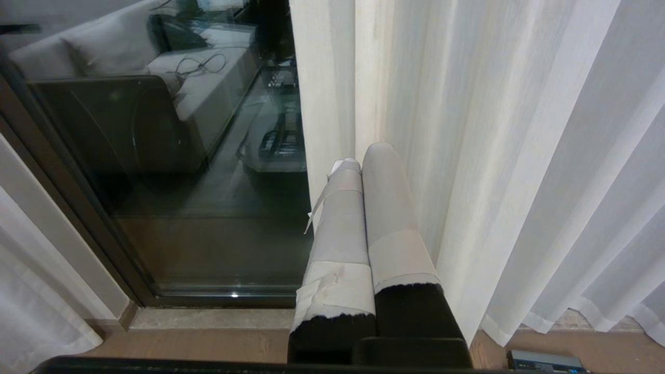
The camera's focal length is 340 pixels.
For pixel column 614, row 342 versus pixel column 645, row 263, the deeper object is pixel column 614, row 342.
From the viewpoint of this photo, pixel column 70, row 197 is 96 cm away.
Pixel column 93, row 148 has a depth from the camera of 89 cm.
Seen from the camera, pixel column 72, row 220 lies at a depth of 102 cm.
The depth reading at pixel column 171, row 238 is 111 cm.
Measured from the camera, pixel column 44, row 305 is 104 cm away.
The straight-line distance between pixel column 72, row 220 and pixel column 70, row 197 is 10 cm.
